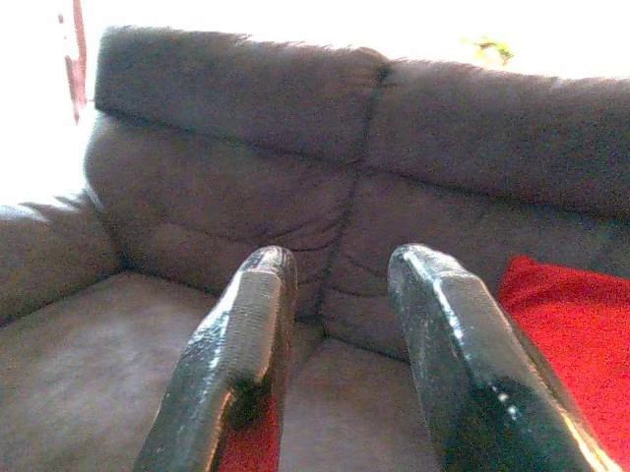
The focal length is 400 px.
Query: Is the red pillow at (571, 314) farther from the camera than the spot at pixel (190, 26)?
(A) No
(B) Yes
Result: A
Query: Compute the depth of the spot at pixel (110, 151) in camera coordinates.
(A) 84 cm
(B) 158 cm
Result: A
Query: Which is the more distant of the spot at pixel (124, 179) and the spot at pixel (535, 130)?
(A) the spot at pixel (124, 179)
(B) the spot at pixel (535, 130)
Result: A
